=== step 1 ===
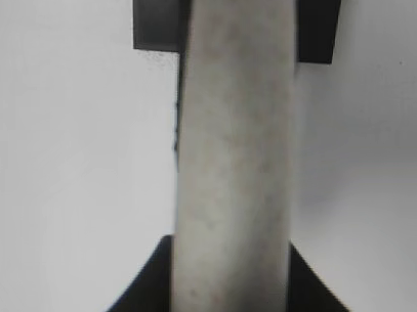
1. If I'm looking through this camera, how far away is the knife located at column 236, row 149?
about 0.082 m
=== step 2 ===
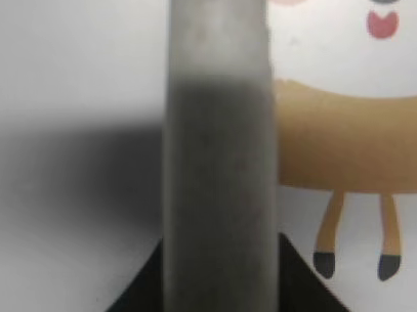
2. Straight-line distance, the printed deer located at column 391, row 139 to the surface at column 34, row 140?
about 0.089 m
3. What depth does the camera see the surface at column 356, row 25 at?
about 0.117 m
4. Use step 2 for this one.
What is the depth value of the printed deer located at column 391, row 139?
about 0.121 m
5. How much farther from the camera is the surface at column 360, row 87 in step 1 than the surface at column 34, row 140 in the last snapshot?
0.078 m
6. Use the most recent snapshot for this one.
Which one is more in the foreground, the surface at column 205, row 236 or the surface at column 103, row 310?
the surface at column 205, row 236
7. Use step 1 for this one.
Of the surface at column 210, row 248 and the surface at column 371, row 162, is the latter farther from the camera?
yes
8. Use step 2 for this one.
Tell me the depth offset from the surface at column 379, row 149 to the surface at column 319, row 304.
about -0.037 m
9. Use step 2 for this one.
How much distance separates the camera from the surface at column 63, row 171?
about 0.131 m
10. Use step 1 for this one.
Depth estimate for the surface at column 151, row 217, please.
about 0.241 m
